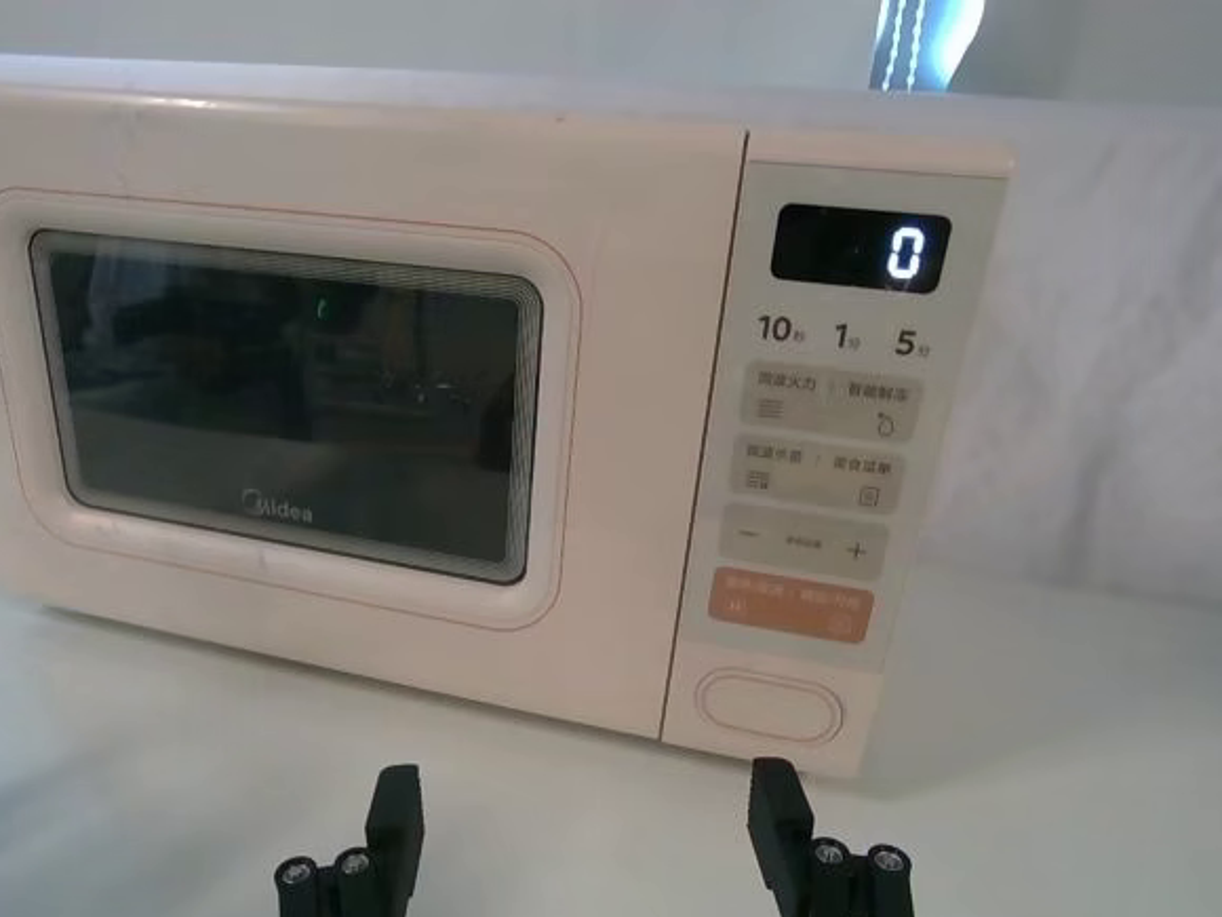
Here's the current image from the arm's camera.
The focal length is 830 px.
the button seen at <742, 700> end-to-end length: 5.7 cm
